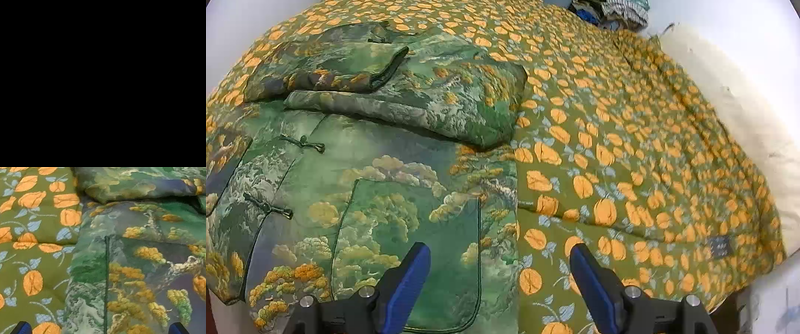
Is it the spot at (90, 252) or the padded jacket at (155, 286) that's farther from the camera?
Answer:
The spot at (90, 252)
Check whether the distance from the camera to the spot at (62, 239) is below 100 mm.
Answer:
No
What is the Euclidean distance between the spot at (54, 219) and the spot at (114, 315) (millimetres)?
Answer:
Approx. 162 mm
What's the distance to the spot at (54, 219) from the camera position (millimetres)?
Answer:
Approx. 230 mm
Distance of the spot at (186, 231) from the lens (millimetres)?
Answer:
Approx. 191 mm
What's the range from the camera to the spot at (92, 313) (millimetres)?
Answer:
Approx. 126 mm
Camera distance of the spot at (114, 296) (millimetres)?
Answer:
Approx. 134 mm
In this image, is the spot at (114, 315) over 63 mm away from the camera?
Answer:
Yes
